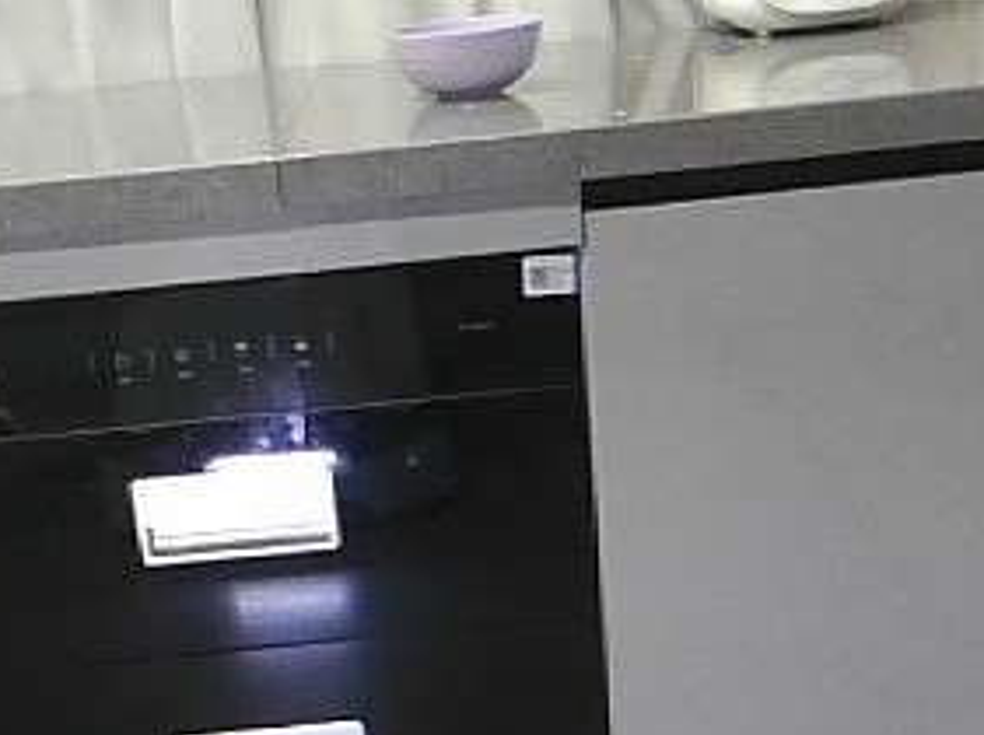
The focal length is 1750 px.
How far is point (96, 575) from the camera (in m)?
1.477
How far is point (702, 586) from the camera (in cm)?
149.4
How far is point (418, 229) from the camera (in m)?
1.359
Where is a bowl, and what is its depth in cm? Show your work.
Location: (470, 54)
Endpoints: (398, 62), (534, 51)
Size in pixels = √((534 − 398)² + (62 − 51)²) = 136 px
True size ≈ 11.4 cm
Depth = focal length × true size ÷ size in pixels = 1750 × 11.4 ÷ 136 = 146.7 cm
